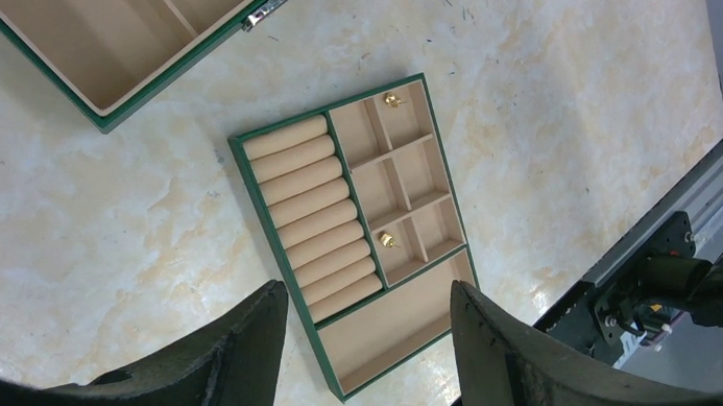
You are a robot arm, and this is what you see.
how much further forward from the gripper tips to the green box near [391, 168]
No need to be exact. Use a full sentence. In the gripper's forward direction, the gap from the tips to the green box near [391, 168] measures 19 cm.
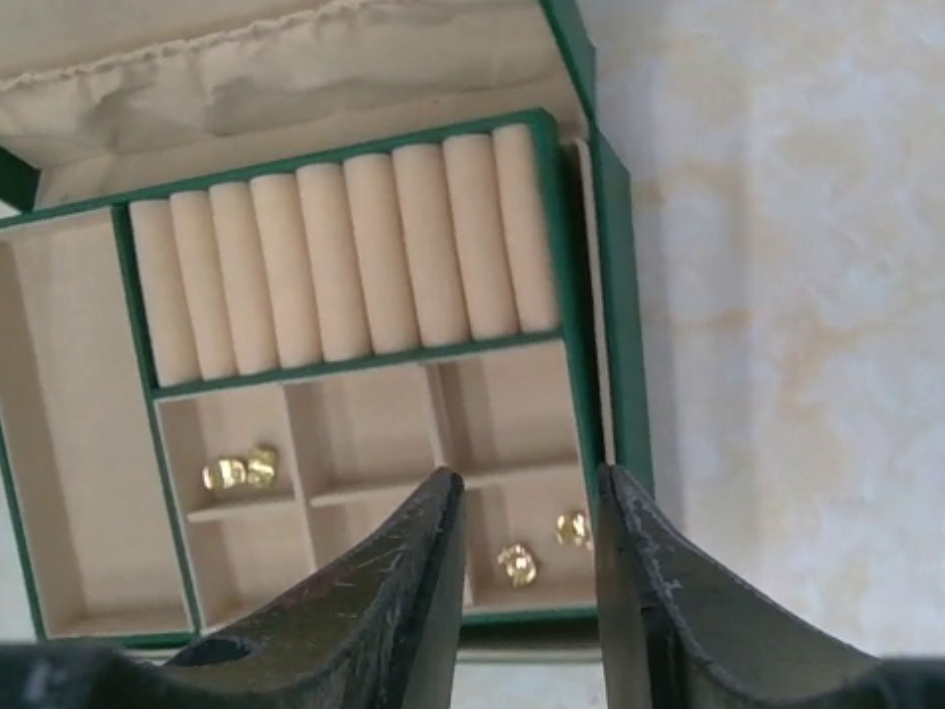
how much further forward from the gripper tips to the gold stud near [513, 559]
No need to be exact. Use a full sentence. In the gripper's forward direction, the gap from the tips to the gold stud near [513, 559] measures 5 cm.
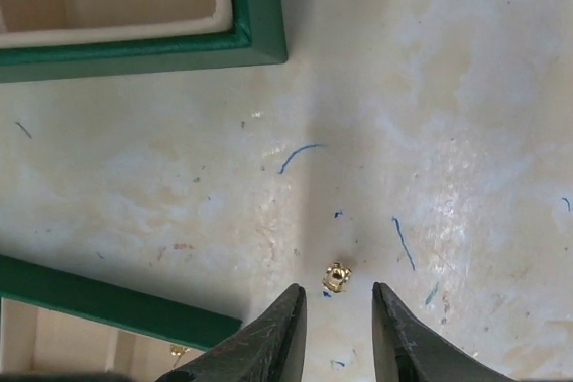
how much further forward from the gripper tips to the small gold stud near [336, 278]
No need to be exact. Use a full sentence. In the gripper's forward direction, the gap from the tips to the small gold stud near [336, 278] measures 2 cm.
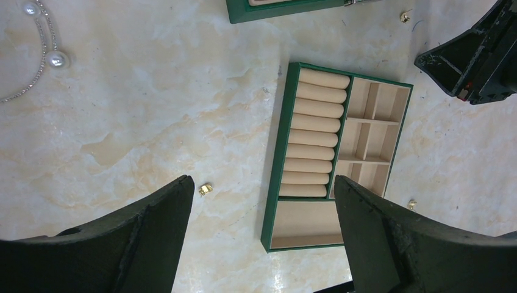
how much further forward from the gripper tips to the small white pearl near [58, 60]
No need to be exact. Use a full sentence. In the gripper's forward direction, the gap from the tips to the small white pearl near [58, 60] measures 11 cm.
